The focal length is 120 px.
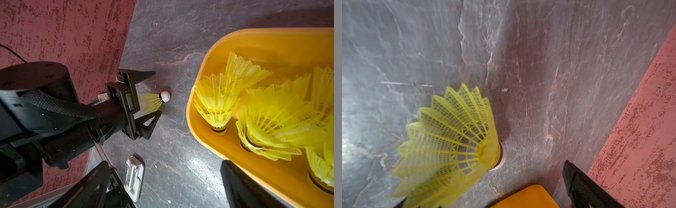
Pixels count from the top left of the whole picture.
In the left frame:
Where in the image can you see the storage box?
(199, 117)

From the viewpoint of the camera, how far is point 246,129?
0.473ft

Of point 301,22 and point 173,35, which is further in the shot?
point 173,35

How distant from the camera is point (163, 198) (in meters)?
0.299

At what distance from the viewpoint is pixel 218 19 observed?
24.4 cm

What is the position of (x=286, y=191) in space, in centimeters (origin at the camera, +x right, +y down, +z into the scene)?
(13.3, 9.3, 12.8)

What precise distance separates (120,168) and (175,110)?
30.7 centimetres

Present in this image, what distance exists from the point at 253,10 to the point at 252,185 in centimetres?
26.4

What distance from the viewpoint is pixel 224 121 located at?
171 millimetres

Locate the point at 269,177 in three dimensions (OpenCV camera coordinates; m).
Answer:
(0.129, 0.088, 0.145)

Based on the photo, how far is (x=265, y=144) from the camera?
12.7 cm

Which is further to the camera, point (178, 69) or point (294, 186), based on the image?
point (178, 69)

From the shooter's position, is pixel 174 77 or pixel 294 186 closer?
pixel 294 186

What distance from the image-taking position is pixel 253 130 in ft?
0.427

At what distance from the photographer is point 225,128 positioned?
0.653 ft

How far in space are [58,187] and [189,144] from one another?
71.9 cm

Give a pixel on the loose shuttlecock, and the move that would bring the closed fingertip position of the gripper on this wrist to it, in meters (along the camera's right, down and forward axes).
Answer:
(151,104), offset (-0.036, -0.045, 0.209)

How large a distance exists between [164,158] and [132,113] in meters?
0.166

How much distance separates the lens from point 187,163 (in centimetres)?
26.6
